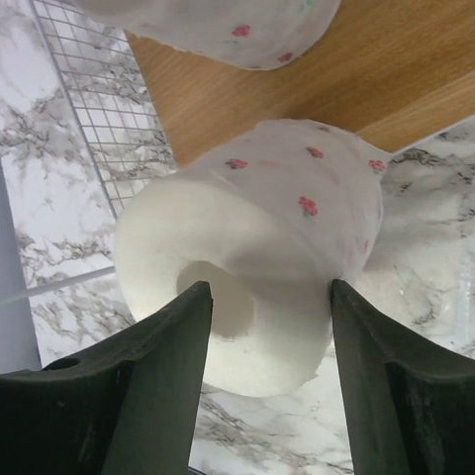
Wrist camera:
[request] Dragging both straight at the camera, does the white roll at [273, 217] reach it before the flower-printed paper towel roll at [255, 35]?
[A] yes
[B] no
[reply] [A] yes
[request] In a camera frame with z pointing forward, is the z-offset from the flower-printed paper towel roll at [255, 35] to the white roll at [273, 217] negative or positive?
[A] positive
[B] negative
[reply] [B] negative
